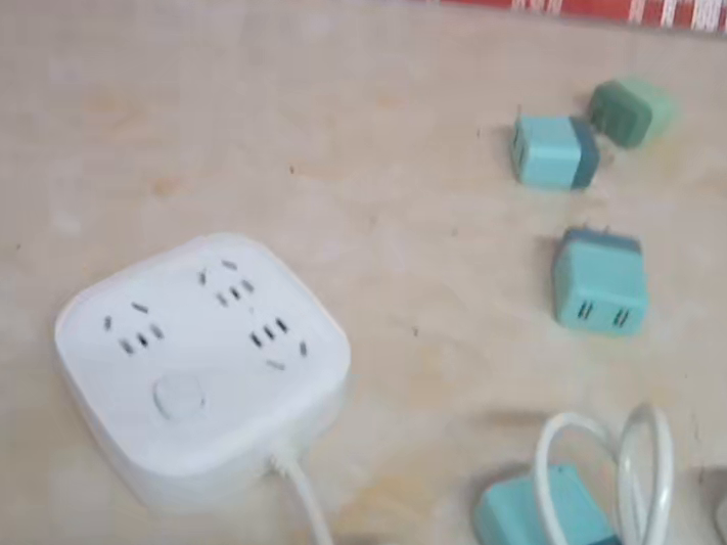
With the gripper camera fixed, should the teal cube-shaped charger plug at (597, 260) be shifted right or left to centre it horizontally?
Left.

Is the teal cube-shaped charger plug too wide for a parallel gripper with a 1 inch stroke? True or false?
True.

